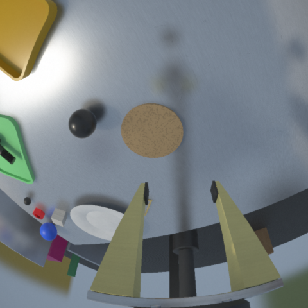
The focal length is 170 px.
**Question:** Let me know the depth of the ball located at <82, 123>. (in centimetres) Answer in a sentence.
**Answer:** In camera coordinates, the ball located at <82, 123> has a depth of 21.2 centimetres.

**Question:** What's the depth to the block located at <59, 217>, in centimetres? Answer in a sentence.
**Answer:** From where the picture was taken, the block located at <59, 217> is about 41.9 centimetres away.

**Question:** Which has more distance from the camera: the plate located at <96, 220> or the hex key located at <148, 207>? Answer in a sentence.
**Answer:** Seen from the camera, of the hex key located at <148, 207> and the plate located at <96, 220> the further one is the plate.

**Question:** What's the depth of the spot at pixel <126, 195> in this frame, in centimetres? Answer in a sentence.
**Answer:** The distance from the camera to the spot at pixel <126, 195> is 36.0 centimetres.

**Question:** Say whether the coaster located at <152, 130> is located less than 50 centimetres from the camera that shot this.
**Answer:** yes

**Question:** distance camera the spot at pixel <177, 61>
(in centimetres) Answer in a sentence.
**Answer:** The distance between the lens and the spot at pixel <177, 61> is 19.0 centimetres.

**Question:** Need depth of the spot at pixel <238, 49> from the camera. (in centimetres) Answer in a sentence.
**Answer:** The camera sees the spot at pixel <238, 49> at a depth of 16.8 centimetres.

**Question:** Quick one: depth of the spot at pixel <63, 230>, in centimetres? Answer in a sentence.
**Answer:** The depth of the spot at pixel <63, 230> is 54.2 centimetres.

